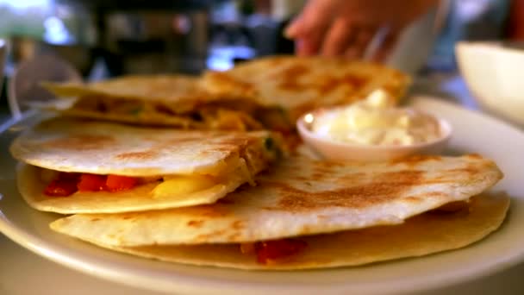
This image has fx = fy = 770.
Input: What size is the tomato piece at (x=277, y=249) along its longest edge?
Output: 1.9 cm
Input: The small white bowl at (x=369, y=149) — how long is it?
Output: 7.6 cm
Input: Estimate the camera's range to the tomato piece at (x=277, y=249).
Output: 29.3 cm
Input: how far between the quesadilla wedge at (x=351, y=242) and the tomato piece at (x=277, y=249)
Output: 3.1 cm
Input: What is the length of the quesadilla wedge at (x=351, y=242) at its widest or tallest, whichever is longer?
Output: 17.4 cm
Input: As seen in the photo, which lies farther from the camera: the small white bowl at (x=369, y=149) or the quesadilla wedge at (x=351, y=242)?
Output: The small white bowl
